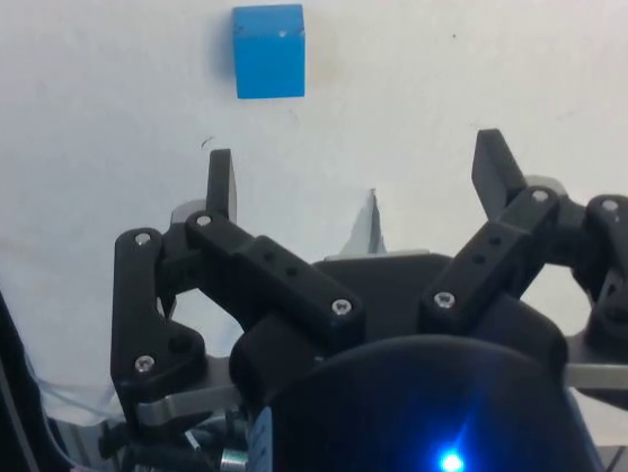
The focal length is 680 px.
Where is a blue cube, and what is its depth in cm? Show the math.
Position in the image: (270, 51)
Endpoints: (266, 6), (271, 97)
Span in pixels = sqrt((271 - 266)^2 + (97 - 6)^2) = 91 px
True span: about 6.5 cm
Depth = focal length * true span / span in pixels = 680 * 6.5 / 91 = 48.6 cm
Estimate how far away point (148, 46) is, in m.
0.533
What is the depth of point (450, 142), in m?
0.590
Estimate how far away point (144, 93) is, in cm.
56.1
